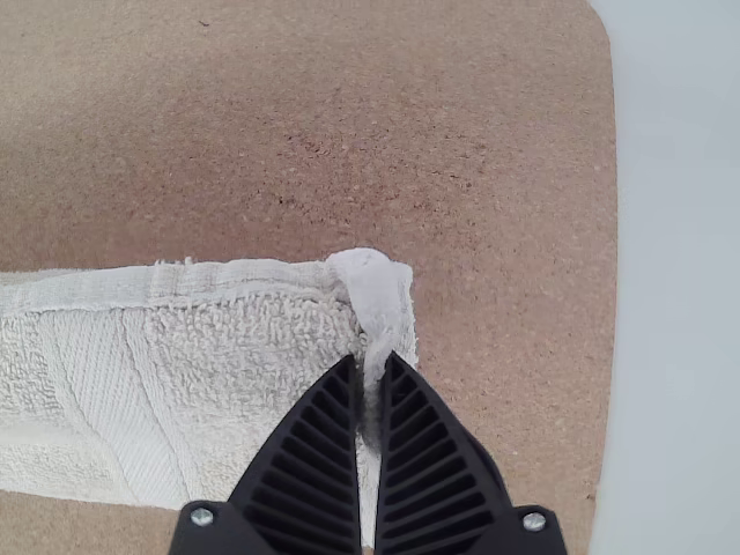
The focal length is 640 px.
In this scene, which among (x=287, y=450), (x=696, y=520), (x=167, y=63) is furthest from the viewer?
(x=167, y=63)

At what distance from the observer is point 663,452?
222 mm

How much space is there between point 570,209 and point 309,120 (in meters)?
0.11

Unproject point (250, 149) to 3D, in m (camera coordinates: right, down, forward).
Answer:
(-0.049, -0.055, 0.237)

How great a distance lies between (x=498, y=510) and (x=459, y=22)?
8.52 inches

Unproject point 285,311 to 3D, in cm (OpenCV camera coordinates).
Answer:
(-2.4, 0.5, 16.3)

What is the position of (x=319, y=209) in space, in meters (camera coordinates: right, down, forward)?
(-0.022, -0.030, 0.233)

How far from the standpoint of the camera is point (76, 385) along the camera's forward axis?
17.2 centimetres

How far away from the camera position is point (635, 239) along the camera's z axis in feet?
0.78

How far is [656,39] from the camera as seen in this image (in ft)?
0.85

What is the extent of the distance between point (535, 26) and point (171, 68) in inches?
6.28

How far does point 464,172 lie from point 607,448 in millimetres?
119

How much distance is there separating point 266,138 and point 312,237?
0.147 feet

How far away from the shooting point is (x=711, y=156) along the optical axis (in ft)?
0.81

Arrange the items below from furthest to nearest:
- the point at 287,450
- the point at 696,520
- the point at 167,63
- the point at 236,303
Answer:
the point at 167,63 → the point at 696,520 → the point at 236,303 → the point at 287,450

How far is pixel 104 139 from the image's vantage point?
237 mm

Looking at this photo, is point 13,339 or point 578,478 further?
point 578,478

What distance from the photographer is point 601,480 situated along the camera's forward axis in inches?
8.64

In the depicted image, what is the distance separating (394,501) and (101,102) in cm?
21.5

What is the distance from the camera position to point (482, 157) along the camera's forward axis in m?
0.24

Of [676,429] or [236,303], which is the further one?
[676,429]

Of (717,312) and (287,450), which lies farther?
(717,312)

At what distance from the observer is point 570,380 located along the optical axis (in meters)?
0.23
